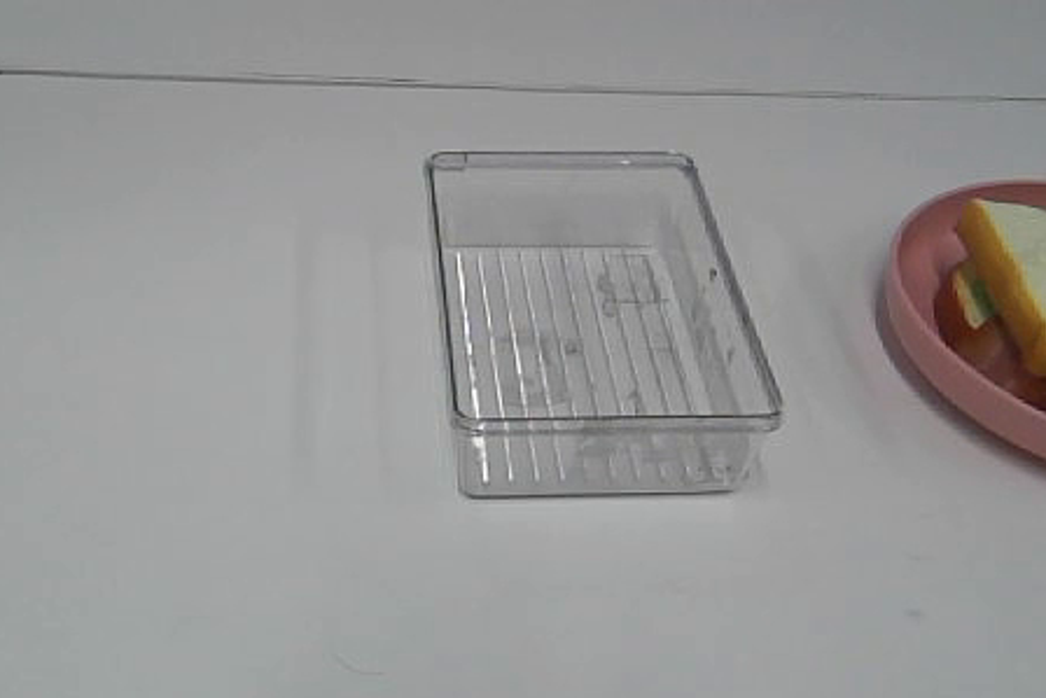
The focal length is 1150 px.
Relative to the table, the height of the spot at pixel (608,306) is 0.000 m.
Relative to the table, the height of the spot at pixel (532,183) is 0.034 m.
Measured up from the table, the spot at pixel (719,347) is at 0.023 m.
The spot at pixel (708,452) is 0.023 m above the table.
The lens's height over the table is 0.357 m.
